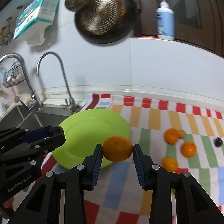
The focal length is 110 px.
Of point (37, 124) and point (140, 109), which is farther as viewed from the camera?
point (37, 124)

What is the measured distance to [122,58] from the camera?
1.127ft

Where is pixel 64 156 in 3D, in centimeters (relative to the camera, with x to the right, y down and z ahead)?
(-11.7, 10.5, 22.4)

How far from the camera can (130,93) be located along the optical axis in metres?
0.40

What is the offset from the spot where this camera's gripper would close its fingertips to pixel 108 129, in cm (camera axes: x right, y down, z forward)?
(-1.9, 0.4, 17.1)

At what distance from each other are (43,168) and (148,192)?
25.5 cm

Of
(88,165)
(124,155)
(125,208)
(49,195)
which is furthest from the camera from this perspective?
(125,208)

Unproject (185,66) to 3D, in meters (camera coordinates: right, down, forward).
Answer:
(0.252, -0.166, 0.283)

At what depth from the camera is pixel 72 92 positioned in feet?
1.57

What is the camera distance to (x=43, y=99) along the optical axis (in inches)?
21.94

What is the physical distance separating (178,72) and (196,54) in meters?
0.10

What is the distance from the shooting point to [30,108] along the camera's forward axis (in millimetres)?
444

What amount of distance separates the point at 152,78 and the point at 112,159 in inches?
13.23

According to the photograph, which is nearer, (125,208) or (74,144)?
(125,208)

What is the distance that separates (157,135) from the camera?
0.27 metres

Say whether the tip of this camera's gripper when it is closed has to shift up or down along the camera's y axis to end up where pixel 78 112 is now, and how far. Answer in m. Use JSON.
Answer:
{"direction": "up", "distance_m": 0.042}

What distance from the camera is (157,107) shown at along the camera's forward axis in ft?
1.21

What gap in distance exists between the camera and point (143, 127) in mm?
297

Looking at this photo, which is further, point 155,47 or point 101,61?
point 101,61

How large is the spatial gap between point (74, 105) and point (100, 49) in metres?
0.24

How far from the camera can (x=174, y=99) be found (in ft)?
1.16

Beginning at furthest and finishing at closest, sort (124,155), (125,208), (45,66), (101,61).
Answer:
(45,66), (101,61), (125,208), (124,155)

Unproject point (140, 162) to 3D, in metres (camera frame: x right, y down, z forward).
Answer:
(0.023, 0.041, 0.078)

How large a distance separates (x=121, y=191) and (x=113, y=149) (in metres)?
0.12

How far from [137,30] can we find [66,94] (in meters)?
0.43

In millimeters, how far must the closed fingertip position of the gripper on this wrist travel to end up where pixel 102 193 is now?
118

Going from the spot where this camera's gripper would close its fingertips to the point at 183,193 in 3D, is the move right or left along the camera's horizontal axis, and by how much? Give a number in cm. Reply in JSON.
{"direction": "right", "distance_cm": 3.7}
